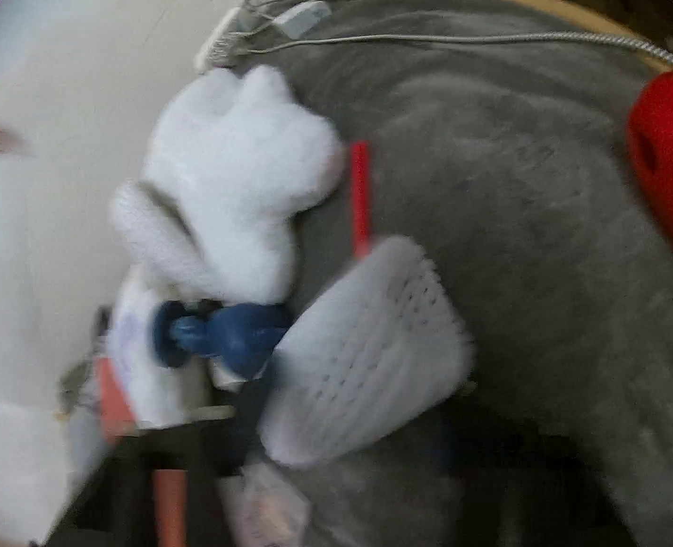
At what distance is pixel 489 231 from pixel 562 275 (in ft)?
0.106

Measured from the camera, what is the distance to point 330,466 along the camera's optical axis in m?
0.141

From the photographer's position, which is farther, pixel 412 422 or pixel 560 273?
pixel 412 422

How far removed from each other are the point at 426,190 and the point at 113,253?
847 millimetres

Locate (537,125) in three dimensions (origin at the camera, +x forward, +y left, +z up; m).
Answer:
(0.083, -0.079, 0.059)

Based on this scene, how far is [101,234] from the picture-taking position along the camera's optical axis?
0.580 m

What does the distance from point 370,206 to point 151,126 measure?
61.3 cm

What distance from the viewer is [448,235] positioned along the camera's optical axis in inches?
4.26

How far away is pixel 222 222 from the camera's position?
156 millimetres

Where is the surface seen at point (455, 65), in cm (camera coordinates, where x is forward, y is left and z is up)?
(10.9, -6.0, 10.5)

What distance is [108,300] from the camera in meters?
0.734

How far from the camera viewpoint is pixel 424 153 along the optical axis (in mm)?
118

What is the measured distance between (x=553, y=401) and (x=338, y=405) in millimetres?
73

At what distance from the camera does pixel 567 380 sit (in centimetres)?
6.8

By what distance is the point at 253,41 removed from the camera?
0.975ft

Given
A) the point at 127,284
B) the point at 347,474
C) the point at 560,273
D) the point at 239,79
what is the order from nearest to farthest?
the point at 560,273 < the point at 347,474 < the point at 239,79 < the point at 127,284

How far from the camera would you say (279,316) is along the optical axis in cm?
17.3

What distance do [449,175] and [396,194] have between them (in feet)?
0.089

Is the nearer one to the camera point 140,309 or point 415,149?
point 415,149

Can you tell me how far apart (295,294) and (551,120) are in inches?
6.39

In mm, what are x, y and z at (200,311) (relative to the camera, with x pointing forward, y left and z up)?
(207, 106, -29)

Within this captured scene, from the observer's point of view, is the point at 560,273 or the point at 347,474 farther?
the point at 347,474

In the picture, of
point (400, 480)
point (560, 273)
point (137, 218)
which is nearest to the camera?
point (560, 273)
